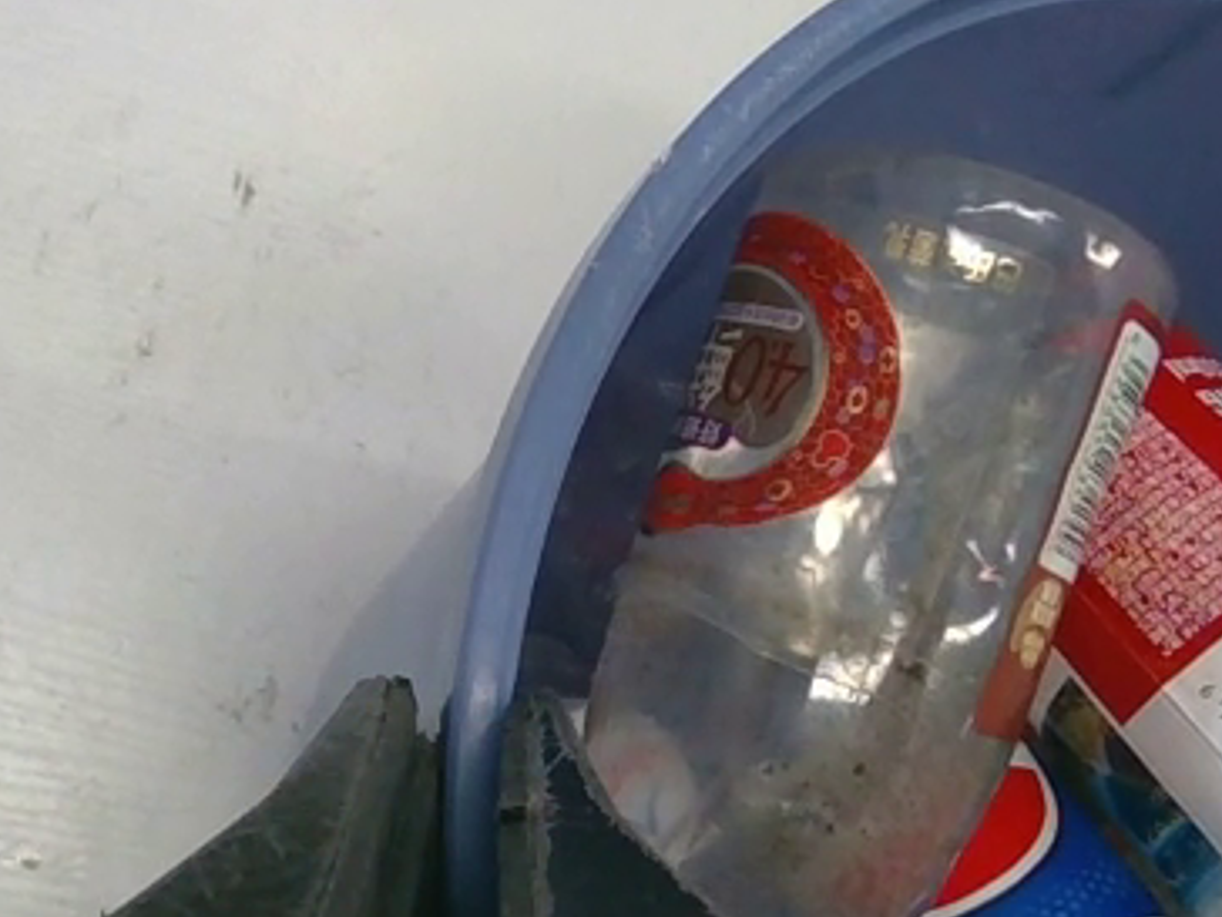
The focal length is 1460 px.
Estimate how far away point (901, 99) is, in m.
0.191
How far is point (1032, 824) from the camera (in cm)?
20.9
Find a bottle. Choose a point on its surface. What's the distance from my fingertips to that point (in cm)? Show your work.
Where the fingertips would meet: at (469, 718), depth ≈ 14.9 cm
Bottle: at (928, 364), depth ≈ 17.2 cm
Ahead = object depth - fingertip depth = 17.2 - 14.9 = 2.3 cm
Right of the fingertips ≈ 5.4 cm
Down from the fingertips ≈ -3.9 cm
Straight-line distance = √(ahead² + right² + down²) = √(2.3² + 5.4² + (-3.9)²) = 7.0 cm
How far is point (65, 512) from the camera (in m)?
0.398
